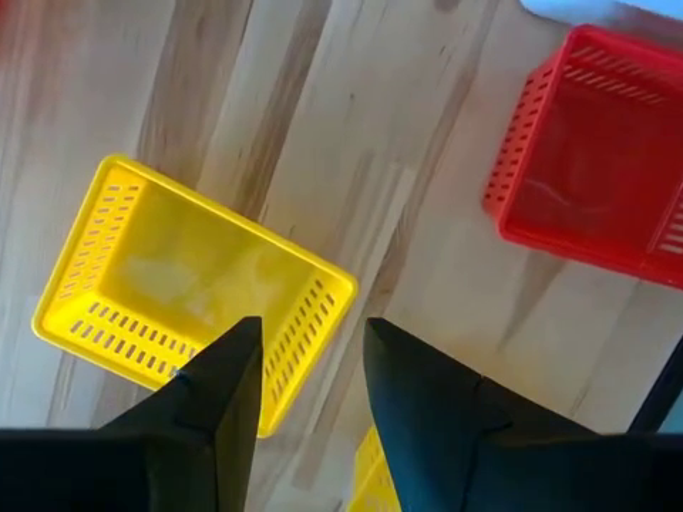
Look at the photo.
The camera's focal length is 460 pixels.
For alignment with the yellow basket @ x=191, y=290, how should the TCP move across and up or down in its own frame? Left by 0.071 meters and down by 0.071 meters
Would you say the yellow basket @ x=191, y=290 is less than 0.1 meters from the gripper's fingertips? No
